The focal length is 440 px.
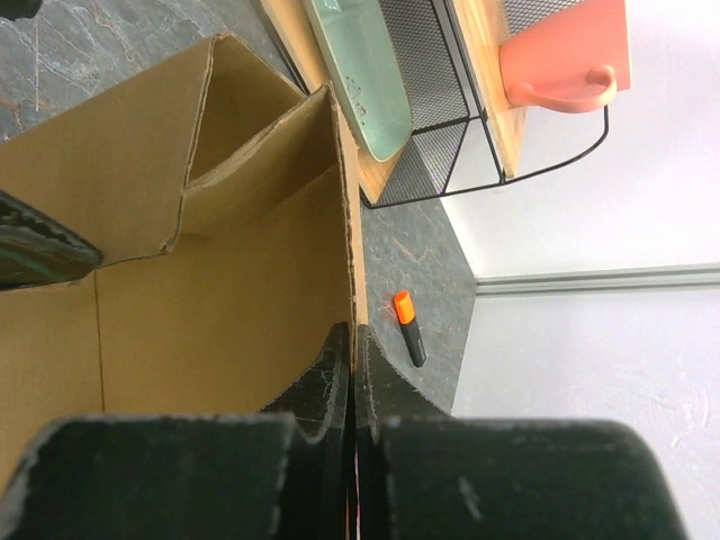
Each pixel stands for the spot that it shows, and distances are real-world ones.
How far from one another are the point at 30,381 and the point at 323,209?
187 millimetres

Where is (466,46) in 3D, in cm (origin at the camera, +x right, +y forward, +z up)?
(8.7, 35.2, 18.1)

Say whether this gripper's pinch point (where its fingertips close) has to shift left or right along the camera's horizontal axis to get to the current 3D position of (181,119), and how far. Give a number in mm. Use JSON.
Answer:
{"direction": "left", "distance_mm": 44}

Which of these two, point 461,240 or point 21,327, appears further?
point 461,240

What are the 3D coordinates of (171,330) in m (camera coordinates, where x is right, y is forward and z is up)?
(-0.090, 0.212, -0.029)

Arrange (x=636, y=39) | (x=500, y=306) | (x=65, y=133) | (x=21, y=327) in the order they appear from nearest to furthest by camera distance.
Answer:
(x=65, y=133)
(x=21, y=327)
(x=636, y=39)
(x=500, y=306)

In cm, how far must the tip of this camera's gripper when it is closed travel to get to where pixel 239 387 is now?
6.9

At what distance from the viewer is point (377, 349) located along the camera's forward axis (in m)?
0.117

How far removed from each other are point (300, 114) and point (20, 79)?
21.0cm

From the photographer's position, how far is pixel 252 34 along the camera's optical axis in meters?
0.374

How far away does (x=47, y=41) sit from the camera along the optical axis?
0.240 m

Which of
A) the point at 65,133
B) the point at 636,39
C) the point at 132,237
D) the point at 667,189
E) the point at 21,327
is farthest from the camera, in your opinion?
the point at 667,189

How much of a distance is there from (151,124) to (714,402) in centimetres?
72.0

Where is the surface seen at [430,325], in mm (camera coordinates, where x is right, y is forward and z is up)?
(104, 635, -79)

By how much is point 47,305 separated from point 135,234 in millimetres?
167

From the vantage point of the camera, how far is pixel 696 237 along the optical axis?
0.645m

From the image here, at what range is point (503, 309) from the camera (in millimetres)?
815

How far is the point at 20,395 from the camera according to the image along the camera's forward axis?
0.222 m

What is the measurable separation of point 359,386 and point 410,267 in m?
0.507

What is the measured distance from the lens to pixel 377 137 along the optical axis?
1.584 feet

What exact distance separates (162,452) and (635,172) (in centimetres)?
70.8

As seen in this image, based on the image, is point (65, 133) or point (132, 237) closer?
point (132, 237)

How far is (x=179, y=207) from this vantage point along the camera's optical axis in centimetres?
11.0

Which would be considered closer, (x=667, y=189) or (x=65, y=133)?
(x=65, y=133)

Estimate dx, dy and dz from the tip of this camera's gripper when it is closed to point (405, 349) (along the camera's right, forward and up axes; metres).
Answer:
(0.063, 0.417, -0.080)

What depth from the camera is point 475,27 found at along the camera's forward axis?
13.89 inches

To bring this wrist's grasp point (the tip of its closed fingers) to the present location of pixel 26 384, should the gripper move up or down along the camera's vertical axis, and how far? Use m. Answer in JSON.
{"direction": "down", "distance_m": 0.038}
